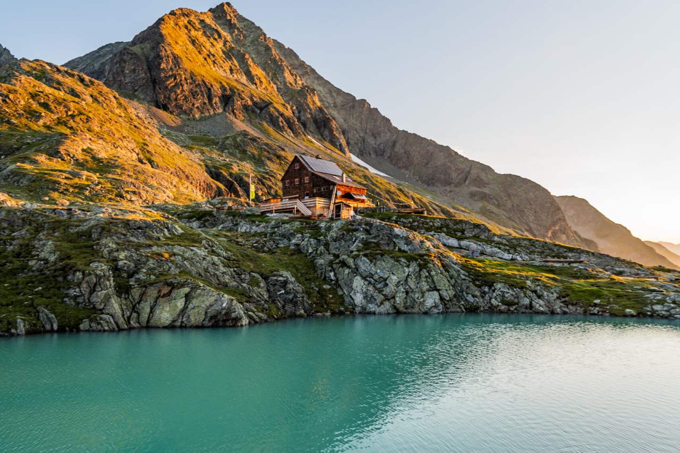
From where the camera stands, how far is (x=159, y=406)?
31.5 metres

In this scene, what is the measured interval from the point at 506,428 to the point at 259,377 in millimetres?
24713

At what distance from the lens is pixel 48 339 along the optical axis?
4988 cm

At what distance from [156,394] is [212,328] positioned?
96.8 ft

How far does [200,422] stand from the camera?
94.2 feet

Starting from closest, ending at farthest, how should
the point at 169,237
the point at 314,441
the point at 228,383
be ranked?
1. the point at 314,441
2. the point at 228,383
3. the point at 169,237

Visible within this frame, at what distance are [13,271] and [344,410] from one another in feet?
192

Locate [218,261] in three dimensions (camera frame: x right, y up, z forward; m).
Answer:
(-24.62, -6.97, 74.19)

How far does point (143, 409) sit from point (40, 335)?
1290 inches

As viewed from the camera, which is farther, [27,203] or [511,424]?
[27,203]

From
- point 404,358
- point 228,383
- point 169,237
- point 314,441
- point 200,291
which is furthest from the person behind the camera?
point 169,237

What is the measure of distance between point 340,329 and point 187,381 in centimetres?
3413

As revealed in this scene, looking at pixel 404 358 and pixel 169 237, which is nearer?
pixel 404 358

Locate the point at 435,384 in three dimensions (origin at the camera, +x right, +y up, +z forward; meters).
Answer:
(10.36, -17.21, 39.94)

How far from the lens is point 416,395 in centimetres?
3644

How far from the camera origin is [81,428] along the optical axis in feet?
89.1

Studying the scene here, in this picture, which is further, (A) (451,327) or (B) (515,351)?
(A) (451,327)

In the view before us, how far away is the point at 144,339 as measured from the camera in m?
53.2

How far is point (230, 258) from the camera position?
78.8m

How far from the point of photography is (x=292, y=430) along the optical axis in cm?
2830

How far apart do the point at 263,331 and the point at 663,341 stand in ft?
233

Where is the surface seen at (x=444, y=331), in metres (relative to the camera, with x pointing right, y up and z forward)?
(19.81, -19.86, 69.38)

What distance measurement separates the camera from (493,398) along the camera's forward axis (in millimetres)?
36125
